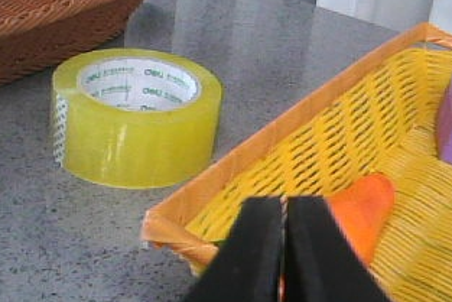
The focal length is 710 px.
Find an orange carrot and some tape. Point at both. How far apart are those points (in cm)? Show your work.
Orange carrot: at (361, 207), depth: about 39.8 cm
Tape: at (110, 113), depth: about 43.2 cm
Difference across the image: about 15.7 cm
Depth difference = 43.2 - 39.8 = 3.4 cm
Distance = sqrt(difference across the image^2 + depth difference^2) = sqrt(15.7^2 + 3.4^2) = 16.1 cm
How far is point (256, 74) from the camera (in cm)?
62.6
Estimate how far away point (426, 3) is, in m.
0.81
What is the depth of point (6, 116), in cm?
49.4
